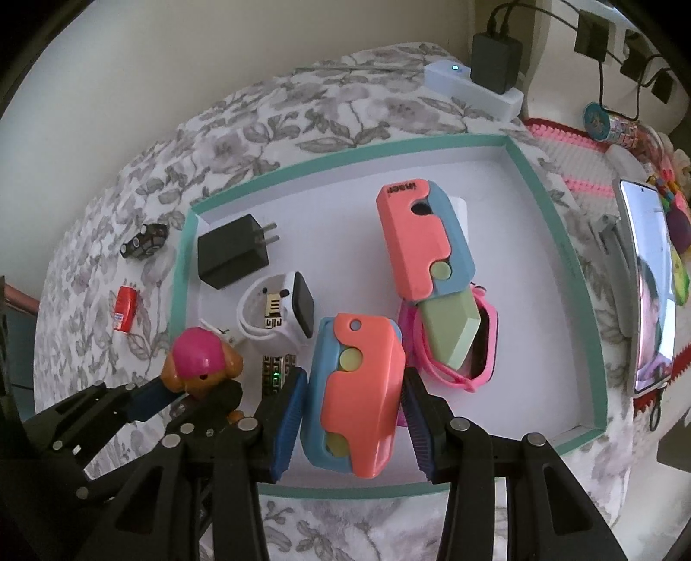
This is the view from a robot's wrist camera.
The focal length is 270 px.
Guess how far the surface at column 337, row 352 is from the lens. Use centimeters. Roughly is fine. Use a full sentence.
The depth of the surface at column 337, row 352 is 11 cm.
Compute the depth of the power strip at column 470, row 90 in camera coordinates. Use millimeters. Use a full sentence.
Measured from the camera, the power strip at column 470, row 90 is 195 mm away.
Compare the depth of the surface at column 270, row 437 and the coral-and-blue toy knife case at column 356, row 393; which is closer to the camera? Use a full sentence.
Of the surface at column 270, row 437 and the coral-and-blue toy knife case at column 356, row 393, the camera is closer to the surface at column 270, row 437.
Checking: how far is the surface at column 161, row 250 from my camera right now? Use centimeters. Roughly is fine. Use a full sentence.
The distance between the lens and the surface at column 161, row 250 is 25 cm.
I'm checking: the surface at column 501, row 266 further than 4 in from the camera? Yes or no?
yes
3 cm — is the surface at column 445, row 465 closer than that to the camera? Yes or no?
no
